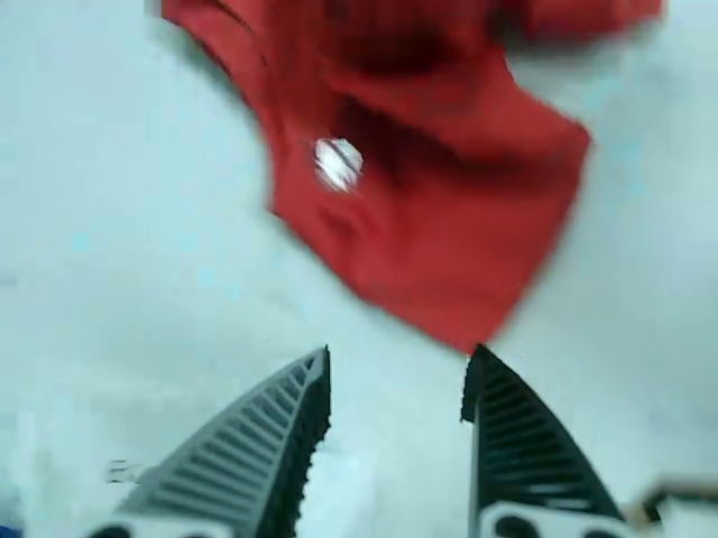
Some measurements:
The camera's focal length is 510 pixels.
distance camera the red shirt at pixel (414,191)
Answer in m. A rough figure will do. approx. 0.26 metres
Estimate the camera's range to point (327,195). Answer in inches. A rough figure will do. approx. 10 inches
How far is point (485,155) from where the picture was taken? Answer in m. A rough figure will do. approx. 0.24 metres
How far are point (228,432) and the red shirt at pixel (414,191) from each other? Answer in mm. approx. 184 millimetres
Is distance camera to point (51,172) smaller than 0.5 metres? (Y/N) Y
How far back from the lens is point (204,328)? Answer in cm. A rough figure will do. approx. 29 centimetres
